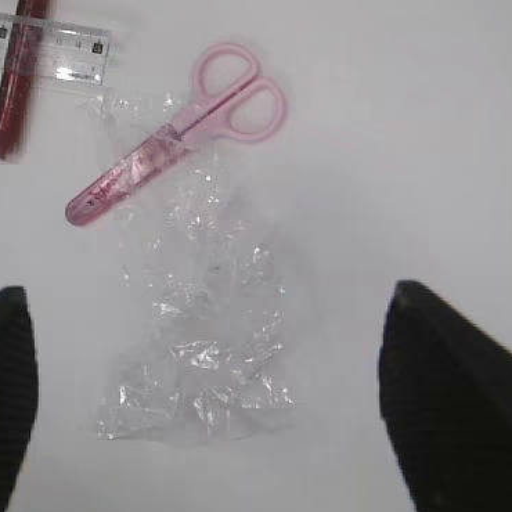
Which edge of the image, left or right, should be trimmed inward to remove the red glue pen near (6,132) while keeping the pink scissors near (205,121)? left
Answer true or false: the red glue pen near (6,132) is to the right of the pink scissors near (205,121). false
